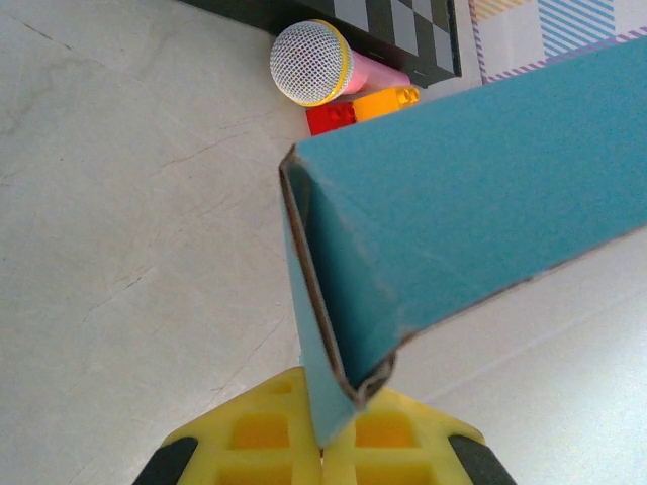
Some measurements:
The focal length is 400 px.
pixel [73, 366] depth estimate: 0.170 metres
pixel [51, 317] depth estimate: 0.165 metres
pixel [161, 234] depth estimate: 0.204 metres
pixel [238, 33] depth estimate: 0.249 metres
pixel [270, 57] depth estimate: 0.268 metres
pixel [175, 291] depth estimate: 0.208 metres
